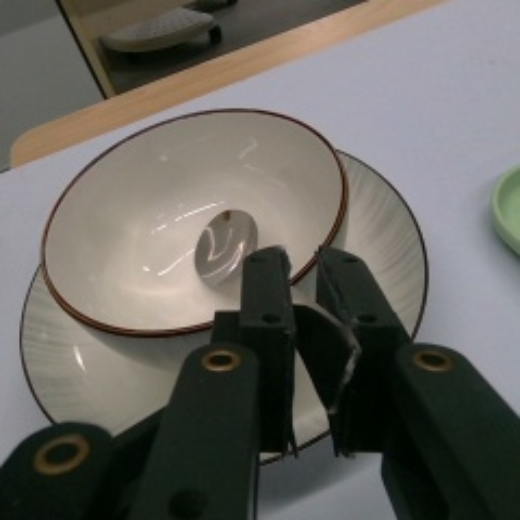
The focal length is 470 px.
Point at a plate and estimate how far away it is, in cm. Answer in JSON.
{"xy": [100, 373], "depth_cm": 20.2}
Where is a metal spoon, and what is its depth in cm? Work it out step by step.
Location: (226, 243)
Edges: (202, 277), (246, 215)
Apparent size = √((246 - 202)² + (277 - 215)²) = 76 px
Physical size ≈ 3.3 cm
Depth = focal length · physical size / apparent size = 470 · 3.3 / 76 = 20.4 cm
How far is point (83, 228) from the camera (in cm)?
18.9
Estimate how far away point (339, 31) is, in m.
0.424
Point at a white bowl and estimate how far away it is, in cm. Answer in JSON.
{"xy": [217, 161], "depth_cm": 21.0}
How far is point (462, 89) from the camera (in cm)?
30.3
